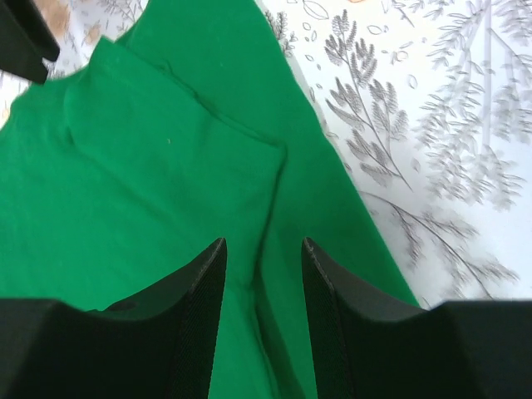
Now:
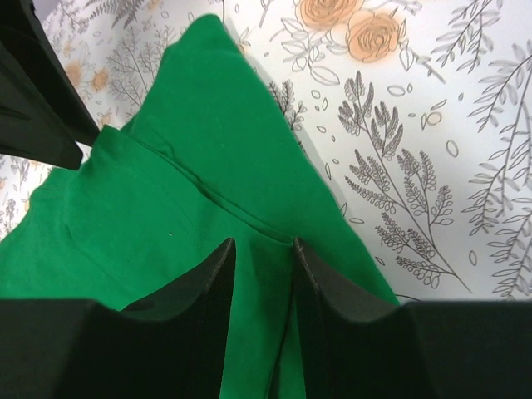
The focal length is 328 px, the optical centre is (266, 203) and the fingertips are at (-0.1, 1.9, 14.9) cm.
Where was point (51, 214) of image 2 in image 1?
[37, 122]
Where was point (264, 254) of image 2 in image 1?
[255, 157]
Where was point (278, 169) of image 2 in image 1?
[270, 89]
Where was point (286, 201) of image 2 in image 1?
[276, 116]
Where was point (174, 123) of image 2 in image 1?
[173, 39]
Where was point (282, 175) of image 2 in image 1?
[273, 94]
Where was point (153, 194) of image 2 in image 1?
[152, 105]
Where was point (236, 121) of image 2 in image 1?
[234, 43]
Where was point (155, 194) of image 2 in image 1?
[154, 104]
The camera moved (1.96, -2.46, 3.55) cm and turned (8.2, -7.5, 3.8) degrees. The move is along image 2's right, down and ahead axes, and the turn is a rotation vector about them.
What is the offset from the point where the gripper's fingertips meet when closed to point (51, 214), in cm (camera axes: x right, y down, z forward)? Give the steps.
Same point in image 1: (37, 122)
Lens distortion: small
With the camera's turn undone = (37, 122) rotated by (-8.2, 7.5, -3.8) degrees = (97, 187)
Disparity in x = 97 - 51 = 46 px
Pixels from centre = 97 - 266 = -169 px
Depth = (focal length × move right - pixels from centre × move ahead) / disparity = (328 × 1.96 - (-169) × 3.55) / 46 = (642.88 - (-599.95)) / 46 = 1242.83 / 46 = 27.0 cm
Right of the camera ≈ -18.0 cm
Down from the camera ≈ 0.9 cm
Offset = (right, down, depth) - fingertips = (-18.0, 0.9, 27.0) - (-0.1, 1.9, 14.9) = (-17.9, -1.0, 12.1) cm
Between the fingers? no
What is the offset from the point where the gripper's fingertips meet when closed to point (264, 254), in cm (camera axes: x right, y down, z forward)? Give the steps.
Same point in image 1: (255, 157)
Lens distortion: small
With the camera's turn undone = (255, 157) rotated by (-8.2, 7.5, -3.8) degrees = (297, 204)
Disparity in y = 204 - 254 = -50 px
Pixels from centre = 204 - 203 = 1 px
Depth = (focal length × move down - pixels from centre × move ahead) / disparity = (328 × (-2.46) - 1 × 3.55) / (-50) = (-806.88 - 3.55) / (-50) = -810.43 / (-50) = 16.2 cm
Right of the camera = (x - centre x) × depth / focal length = (264 - 266) × 16.2 / 328 = -0.1 cm
Down from the camera = (y - centre y) × depth / focal length = (254 - 203) × 16.2 / 328 = 2.5 cm
Offset = (right, down, depth) - fingertips = (-0.1, 2.5, 16.2) - (-0.1, 1.9, 14.9) = (0.0, 0.6, 1.3) cm
Between the fingers? maybe
